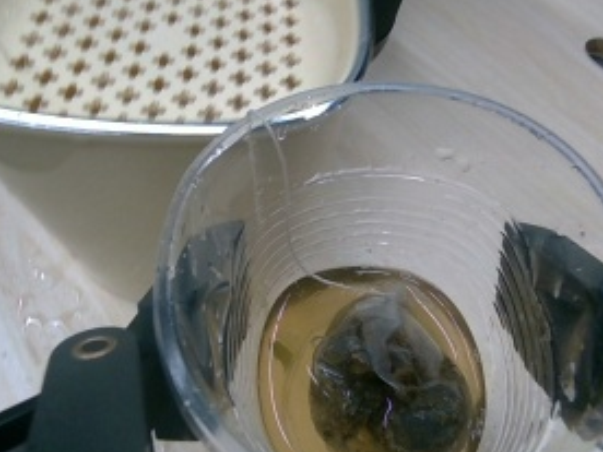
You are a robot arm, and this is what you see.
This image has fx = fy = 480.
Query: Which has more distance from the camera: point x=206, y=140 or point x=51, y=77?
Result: Point x=51, y=77
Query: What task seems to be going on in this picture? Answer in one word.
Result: Brewing
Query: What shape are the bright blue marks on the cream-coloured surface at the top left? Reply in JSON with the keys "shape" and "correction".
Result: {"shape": "small crosses", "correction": "The marks are brown, not bright blue."}
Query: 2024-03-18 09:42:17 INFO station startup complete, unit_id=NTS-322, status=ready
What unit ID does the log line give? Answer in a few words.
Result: NTS-322
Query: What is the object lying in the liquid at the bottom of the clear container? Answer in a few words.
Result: a tea bag
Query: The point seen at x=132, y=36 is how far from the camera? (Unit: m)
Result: 0.182 m
